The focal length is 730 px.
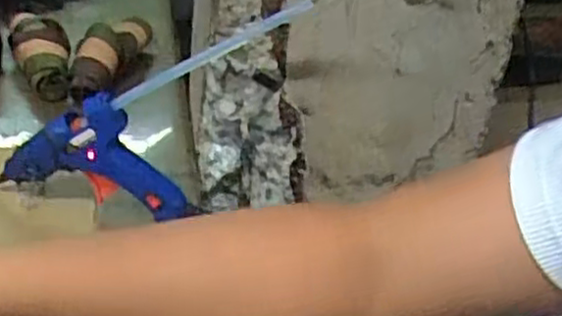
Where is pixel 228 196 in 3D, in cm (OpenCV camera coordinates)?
(-4.5, 3.2, 62.1)

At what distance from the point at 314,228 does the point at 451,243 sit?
0.064 metres

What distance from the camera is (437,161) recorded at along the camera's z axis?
21.68 inches

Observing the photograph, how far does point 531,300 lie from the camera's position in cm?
33.8

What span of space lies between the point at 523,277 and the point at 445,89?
21.4 cm

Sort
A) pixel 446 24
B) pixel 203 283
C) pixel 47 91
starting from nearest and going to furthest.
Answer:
pixel 203 283 < pixel 446 24 < pixel 47 91

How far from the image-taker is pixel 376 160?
1.773ft

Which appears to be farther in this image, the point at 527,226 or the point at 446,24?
the point at 446,24

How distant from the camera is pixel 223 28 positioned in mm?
485

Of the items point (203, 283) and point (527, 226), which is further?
point (203, 283)

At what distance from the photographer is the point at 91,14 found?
33.86 inches

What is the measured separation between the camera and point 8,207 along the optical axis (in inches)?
20.97

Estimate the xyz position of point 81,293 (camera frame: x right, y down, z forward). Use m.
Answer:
(-0.091, 0.062, 0.336)

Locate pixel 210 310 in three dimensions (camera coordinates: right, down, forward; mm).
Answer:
(-33, 72, 349)

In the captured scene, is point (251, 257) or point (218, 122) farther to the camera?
point (218, 122)

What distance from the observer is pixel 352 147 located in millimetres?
531

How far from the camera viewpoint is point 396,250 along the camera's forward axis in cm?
34.4

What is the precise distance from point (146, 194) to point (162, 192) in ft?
0.037

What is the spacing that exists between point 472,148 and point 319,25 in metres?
0.160

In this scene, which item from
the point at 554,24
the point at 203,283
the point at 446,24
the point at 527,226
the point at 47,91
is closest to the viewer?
the point at 527,226

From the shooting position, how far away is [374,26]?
48.2cm

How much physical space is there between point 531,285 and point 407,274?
54mm

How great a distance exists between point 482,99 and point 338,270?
0.772 feet
